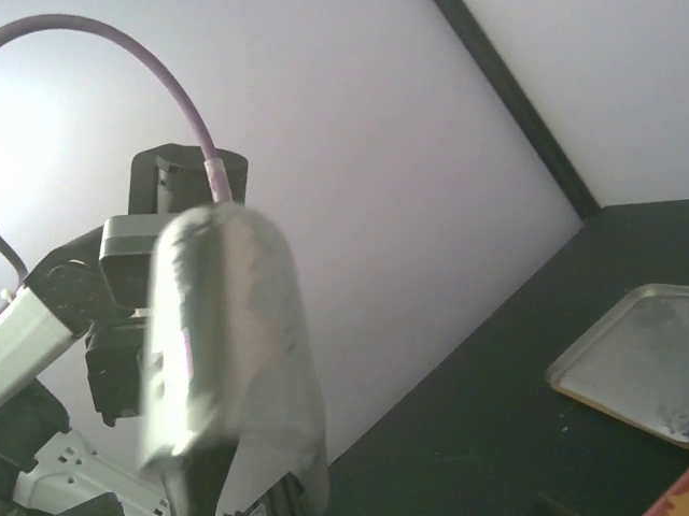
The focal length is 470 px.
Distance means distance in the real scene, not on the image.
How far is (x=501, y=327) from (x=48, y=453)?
0.619m

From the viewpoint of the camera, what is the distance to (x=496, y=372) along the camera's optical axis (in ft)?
2.137

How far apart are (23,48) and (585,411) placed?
864 mm

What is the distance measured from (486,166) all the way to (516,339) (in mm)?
328

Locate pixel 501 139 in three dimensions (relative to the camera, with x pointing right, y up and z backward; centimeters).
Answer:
(28.2, 21.5, -85.9)

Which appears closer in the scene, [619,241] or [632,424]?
[632,424]

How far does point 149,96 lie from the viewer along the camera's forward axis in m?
0.691

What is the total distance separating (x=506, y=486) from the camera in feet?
1.593

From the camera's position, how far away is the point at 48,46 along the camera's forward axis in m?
0.650

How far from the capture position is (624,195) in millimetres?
817

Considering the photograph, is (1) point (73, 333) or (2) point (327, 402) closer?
(1) point (73, 333)

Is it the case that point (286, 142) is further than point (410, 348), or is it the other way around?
point (410, 348)

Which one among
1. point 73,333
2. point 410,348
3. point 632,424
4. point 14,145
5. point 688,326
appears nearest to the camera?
point 73,333

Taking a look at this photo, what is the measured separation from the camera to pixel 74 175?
66.9 centimetres

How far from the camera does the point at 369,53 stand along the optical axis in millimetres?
784

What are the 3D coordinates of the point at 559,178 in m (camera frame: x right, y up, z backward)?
(0.395, 0.146, -0.880)

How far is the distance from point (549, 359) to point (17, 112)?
80.9 centimetres

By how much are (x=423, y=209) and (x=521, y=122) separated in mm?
241

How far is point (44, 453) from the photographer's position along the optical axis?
41.5 cm

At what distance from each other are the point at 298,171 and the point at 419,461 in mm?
466

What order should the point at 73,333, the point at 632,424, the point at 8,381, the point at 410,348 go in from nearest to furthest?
the point at 73,333, the point at 8,381, the point at 632,424, the point at 410,348

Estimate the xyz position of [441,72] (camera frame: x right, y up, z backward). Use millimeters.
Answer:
(169, 324, -821)

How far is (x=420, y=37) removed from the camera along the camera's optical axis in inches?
31.80
